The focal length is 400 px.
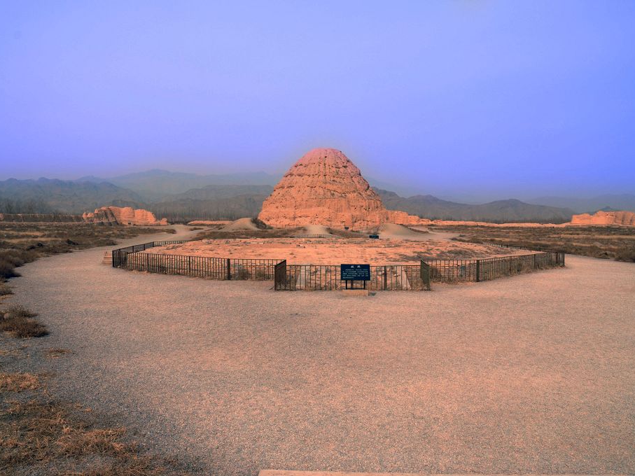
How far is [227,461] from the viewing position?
427cm

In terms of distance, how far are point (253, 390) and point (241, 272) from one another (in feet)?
38.7

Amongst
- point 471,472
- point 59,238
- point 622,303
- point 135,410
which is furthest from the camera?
point 59,238

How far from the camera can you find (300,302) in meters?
12.7

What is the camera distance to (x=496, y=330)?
31.6 feet

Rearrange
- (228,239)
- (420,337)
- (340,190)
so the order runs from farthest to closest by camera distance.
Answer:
(340,190) → (228,239) → (420,337)

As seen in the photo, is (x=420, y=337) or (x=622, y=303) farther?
(x=622, y=303)

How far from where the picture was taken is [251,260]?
20.4 metres

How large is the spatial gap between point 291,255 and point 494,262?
34.4 feet

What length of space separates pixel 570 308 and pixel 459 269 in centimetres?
687

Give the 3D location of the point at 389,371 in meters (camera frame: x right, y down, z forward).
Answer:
(1.27, 2.36, 7.02)

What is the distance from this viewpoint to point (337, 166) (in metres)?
74.6

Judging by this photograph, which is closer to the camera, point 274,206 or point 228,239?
point 228,239

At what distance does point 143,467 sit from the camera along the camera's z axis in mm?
4063

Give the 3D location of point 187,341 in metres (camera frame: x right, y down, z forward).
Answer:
(-2.85, 2.27, 8.62)

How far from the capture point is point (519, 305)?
12.5 meters

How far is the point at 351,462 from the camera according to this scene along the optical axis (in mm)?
4288

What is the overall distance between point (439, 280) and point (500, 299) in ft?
12.8

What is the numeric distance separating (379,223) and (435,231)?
13.2 m

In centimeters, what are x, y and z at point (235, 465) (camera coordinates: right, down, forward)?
(-88, 244, 421)

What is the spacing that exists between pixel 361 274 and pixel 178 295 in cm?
650

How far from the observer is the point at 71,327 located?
956 cm

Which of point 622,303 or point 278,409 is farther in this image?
point 622,303
